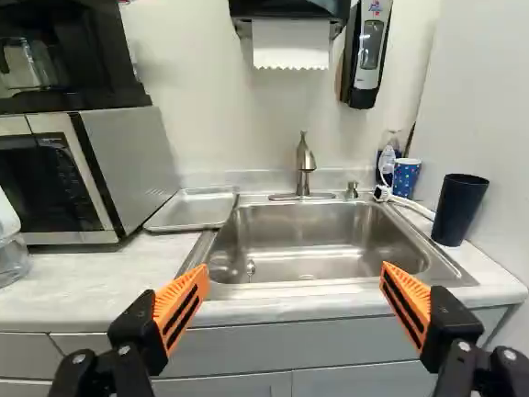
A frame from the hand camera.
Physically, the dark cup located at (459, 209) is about eighteen centimetres in length.
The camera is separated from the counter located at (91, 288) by forty-four centimetres.
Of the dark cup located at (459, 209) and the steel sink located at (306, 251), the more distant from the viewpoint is the steel sink.
